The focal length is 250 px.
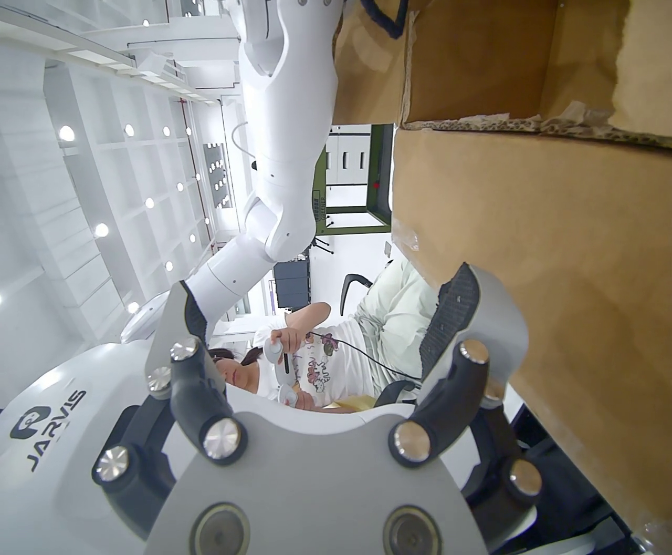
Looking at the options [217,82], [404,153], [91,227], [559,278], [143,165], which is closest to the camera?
[559,278]

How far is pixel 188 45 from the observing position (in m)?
4.483

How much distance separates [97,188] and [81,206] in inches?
16.08

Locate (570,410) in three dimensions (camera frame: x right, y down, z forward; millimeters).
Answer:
(105, 62, 98)

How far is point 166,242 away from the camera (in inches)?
220.53

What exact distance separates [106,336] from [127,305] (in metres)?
0.768

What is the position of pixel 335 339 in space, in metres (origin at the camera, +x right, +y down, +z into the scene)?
(0.019, 0.241, 0.834)

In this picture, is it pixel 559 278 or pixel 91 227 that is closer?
pixel 559 278

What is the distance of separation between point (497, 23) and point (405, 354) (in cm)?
69.7

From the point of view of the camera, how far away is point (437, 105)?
24.8cm

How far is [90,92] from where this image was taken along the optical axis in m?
3.926

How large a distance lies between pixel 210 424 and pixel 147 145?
6973 mm

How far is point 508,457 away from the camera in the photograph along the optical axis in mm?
65

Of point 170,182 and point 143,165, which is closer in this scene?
point 143,165

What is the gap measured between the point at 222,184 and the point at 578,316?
7629mm

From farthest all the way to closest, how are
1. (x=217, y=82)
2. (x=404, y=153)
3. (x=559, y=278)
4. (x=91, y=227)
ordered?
(x=217, y=82) > (x=91, y=227) > (x=404, y=153) > (x=559, y=278)

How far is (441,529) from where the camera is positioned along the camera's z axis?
1.70 inches

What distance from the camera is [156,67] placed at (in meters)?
4.600

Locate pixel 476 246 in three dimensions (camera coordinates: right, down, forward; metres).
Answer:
(0.089, -0.012, 0.148)

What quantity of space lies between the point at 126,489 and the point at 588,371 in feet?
0.514

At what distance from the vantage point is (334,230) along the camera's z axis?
887mm

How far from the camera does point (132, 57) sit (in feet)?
14.565

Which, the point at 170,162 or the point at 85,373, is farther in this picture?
the point at 170,162
